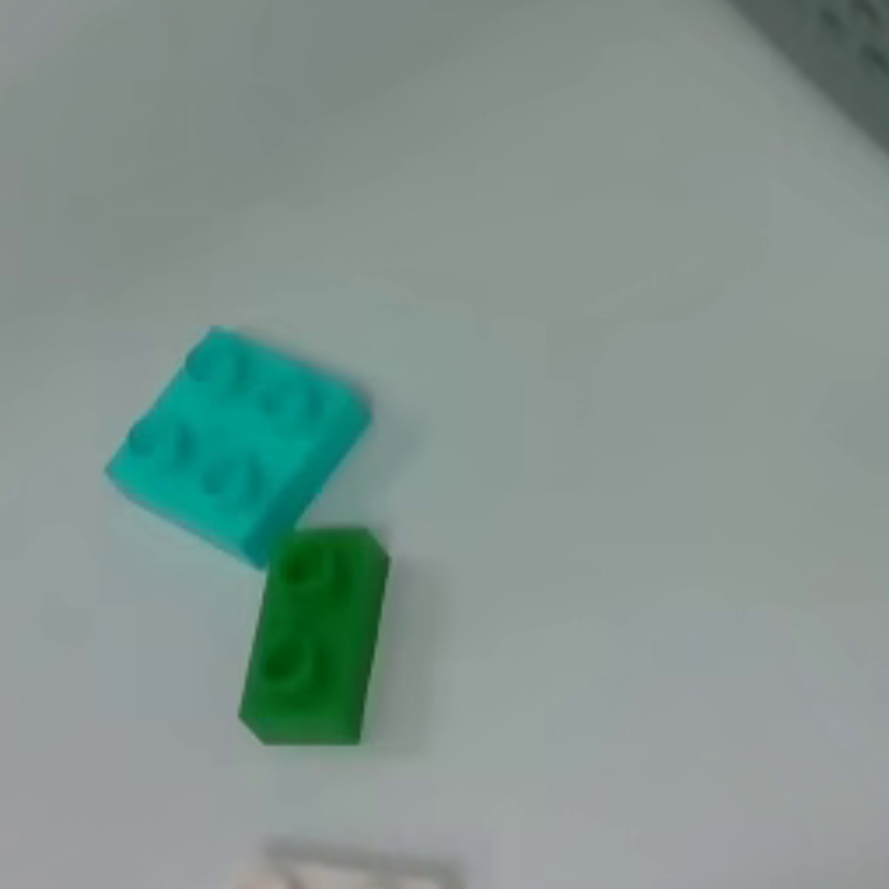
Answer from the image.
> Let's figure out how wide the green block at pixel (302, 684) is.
approx. 1.8 cm
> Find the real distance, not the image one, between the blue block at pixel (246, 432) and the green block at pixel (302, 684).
approx. 4.8 cm
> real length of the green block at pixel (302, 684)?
approx. 3.3 cm
